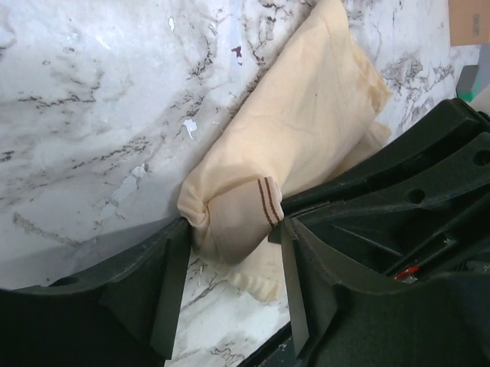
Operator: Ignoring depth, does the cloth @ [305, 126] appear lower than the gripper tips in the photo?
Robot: Nope.
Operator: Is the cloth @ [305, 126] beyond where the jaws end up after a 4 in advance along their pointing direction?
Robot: nope
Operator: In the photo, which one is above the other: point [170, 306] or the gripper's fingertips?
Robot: In the photo, the gripper's fingertips are above point [170, 306].
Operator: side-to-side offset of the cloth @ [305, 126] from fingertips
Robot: Probably 1.6 in right.
